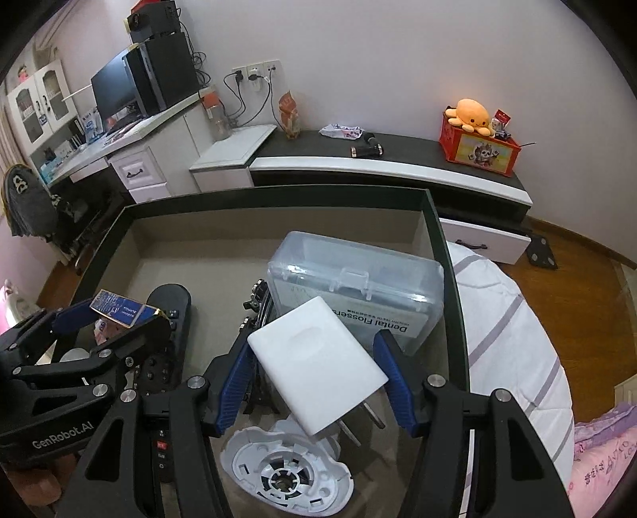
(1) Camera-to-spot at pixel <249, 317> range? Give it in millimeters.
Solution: 158
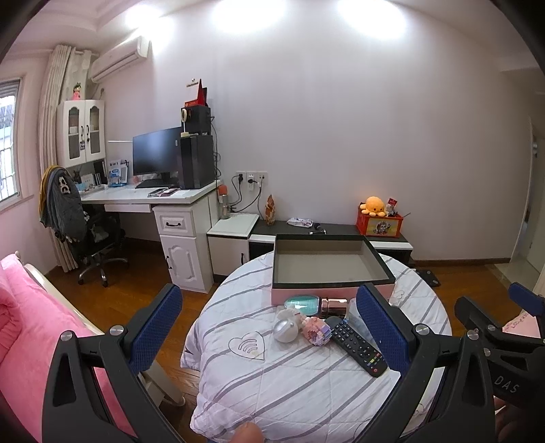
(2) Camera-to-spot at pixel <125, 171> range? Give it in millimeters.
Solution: 1758
